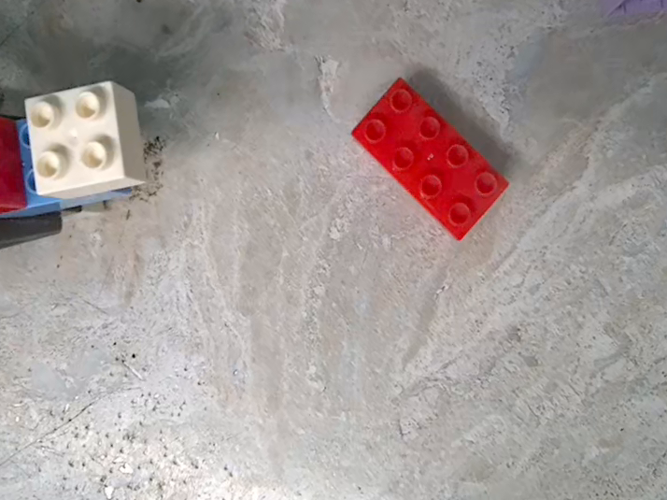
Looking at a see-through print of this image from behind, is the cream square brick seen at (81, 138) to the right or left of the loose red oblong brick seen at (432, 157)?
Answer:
right
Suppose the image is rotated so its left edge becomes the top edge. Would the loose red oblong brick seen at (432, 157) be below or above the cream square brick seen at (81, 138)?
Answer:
below
